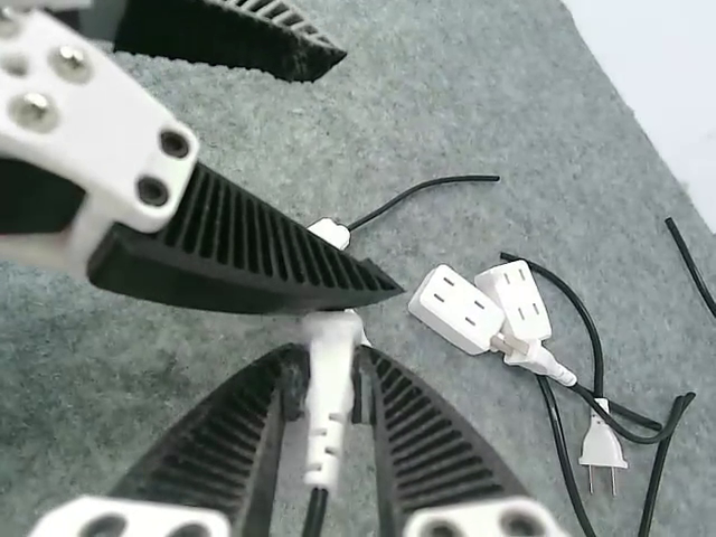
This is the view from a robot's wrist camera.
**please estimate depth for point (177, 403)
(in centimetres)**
Point (177, 403) appears at a camera distance of 22.9 cm.

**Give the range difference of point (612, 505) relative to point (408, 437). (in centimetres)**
With point (408, 437) set to zero depth, point (612, 505) sits at 19.7 cm.

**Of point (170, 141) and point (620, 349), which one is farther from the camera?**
Of the pair point (620, 349) and point (170, 141), the one farther out is point (620, 349).

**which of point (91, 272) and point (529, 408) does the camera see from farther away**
Looking at point (91, 272) and point (529, 408), the one further back is point (529, 408).

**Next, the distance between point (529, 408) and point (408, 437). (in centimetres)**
Measured point to point, point (529, 408) and point (408, 437) are 22.1 cm apart.

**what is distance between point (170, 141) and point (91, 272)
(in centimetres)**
As the crow flies, point (170, 141) to point (91, 272) is 2.9 cm.

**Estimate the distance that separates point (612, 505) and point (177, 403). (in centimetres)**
The real-world distance between point (612, 505) and point (177, 403) is approximately 24.6 cm.

